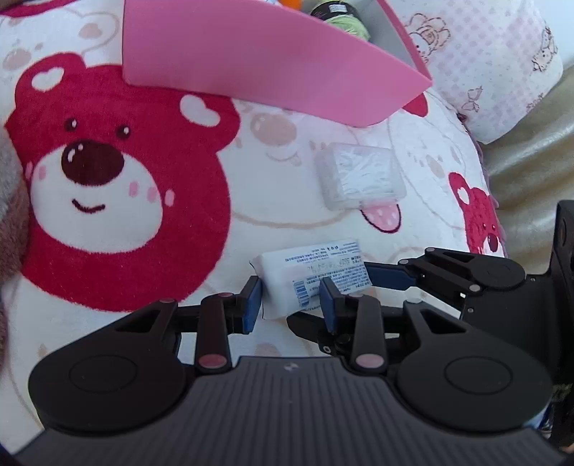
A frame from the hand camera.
What is the depth value of the bear blanket at (x=118, y=179)? In mm, please.
167 mm or so.
Let me know whether the tissue pack at (x=312, y=276) is farther from the camera than 300 mm.
no
Out of point (x=372, y=50) and point (x=210, y=84), which is closer in?
Closer: point (x=372, y=50)
